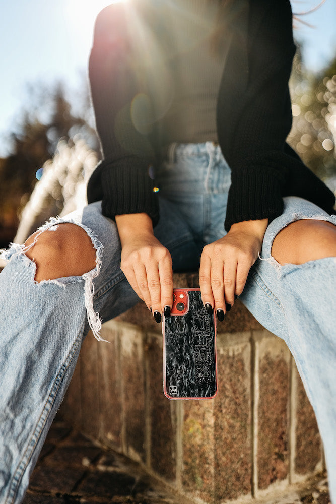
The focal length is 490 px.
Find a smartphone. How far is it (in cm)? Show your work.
Location: (189, 348)
Edge pixels: (187, 289), (190, 397)
Apparent span = √((190 − 187)² + (397 − 289)²) = 108 px
Real span ≈ 14.7 cm
Depth = focal length × real span ÷ apparent span = 490 × 14.7 ÷ 108 = 66.7 cm
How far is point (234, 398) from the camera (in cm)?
82.8
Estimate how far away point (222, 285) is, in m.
0.62
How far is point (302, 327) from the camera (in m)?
0.55
